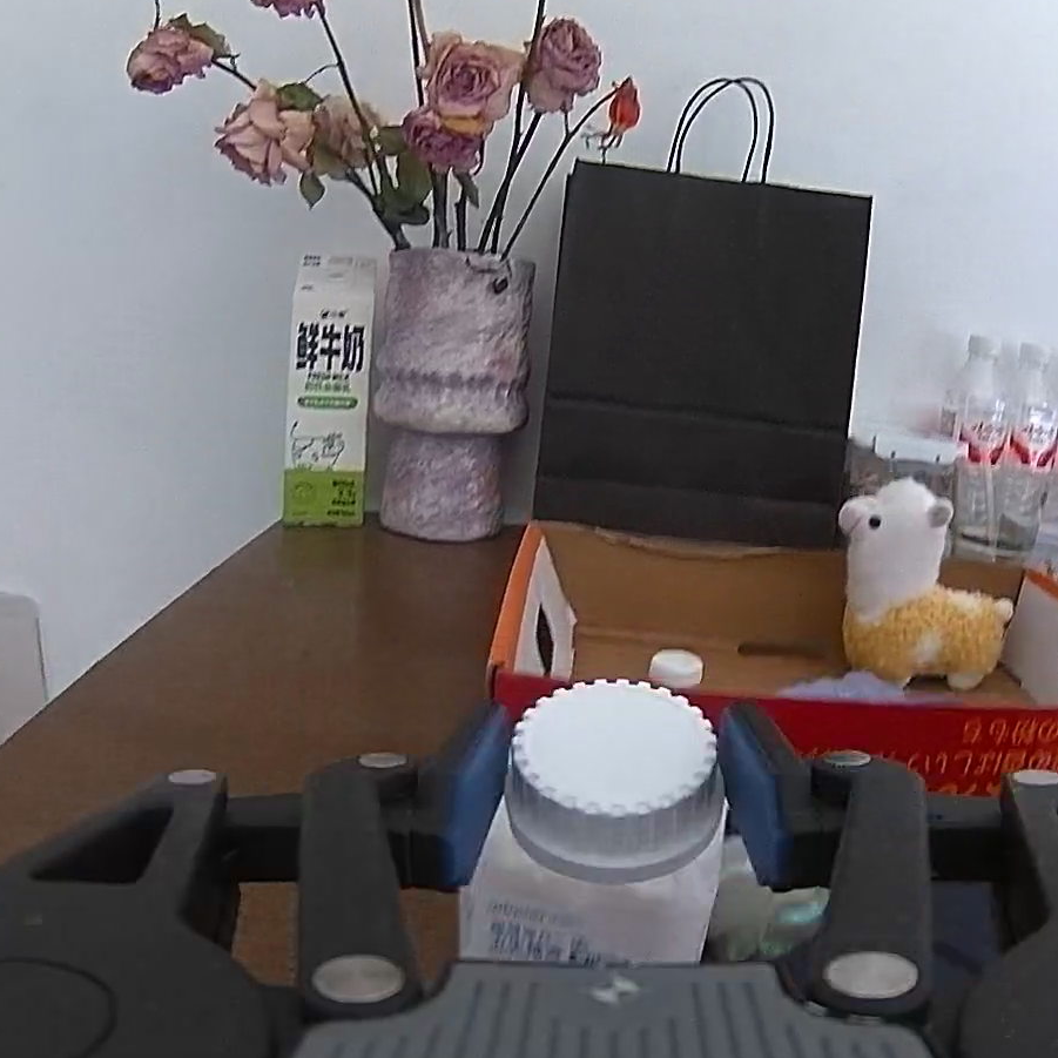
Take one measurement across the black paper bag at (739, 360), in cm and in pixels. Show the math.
Actual span ≈ 25.1 cm
Edges: (551, 341), (853, 373)
Span in the image = √((853 − 551)² + (373 − 341)²) = 304 px
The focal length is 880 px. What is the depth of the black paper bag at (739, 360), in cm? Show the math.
Distance from the camera = focal length × actual span ÷ span in the image = 880 × 25.1 ÷ 304 = 72.7 cm
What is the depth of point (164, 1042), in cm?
4.7
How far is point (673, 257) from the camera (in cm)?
69.6
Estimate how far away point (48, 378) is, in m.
0.795
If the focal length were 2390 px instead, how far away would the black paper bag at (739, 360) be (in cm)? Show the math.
Distance from the camera = focal length × actual span ÷ span in the image = 2390 × 25.1 ÷ 304 = 197.3 cm
